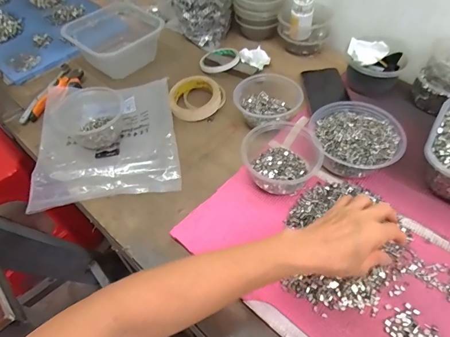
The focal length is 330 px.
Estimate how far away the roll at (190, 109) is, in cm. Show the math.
Endpoints: (169, 98), (225, 98)
Actual span ≈ 10.8 cm
Apparent span = 225 - 169 = 56 px
Depth = focal length × actual span / apparent span = 330 × 10.8 / 56 = 63.6 cm
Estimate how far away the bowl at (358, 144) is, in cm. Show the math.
Endpoints: (309, 128), (403, 128)
Actual span ≈ 14.7 cm
Apparent span = 403 - 309 = 94 px
Depth = focal length × actual span / apparent span = 330 × 14.7 / 94 = 51.6 cm
